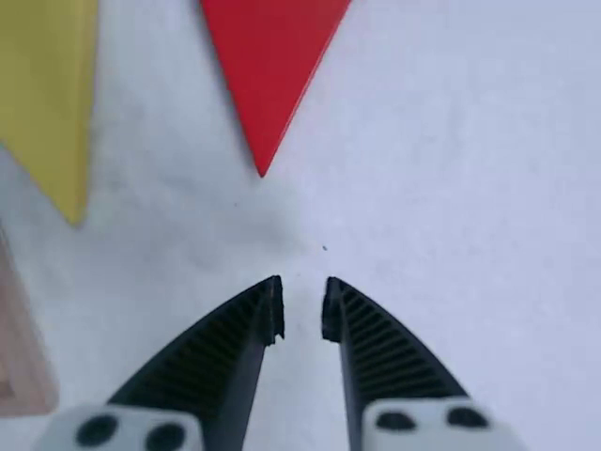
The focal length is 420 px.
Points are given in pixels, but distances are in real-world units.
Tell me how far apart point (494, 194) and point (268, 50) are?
0.275 feet

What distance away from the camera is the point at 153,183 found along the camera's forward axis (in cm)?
13.8

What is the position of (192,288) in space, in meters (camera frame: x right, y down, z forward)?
(-0.042, 0.022, 0.151)

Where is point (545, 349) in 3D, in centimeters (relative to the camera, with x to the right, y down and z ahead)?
(8.7, 4.6, 15.8)

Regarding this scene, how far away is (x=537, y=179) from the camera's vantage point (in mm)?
136

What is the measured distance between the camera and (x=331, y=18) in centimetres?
11.9

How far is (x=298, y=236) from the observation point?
14.3 cm

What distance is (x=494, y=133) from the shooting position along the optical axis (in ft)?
0.432

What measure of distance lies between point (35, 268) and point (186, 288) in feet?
0.173

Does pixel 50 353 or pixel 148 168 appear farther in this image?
pixel 50 353

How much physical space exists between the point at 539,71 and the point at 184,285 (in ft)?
0.435

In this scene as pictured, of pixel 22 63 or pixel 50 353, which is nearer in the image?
pixel 22 63

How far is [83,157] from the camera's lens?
0.425 ft

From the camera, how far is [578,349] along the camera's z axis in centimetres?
15.7

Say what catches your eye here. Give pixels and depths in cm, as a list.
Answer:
- yellow triangle [52,94]: 12.2 cm

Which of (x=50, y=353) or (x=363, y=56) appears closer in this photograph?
(x=363, y=56)

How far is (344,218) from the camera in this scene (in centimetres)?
14.1
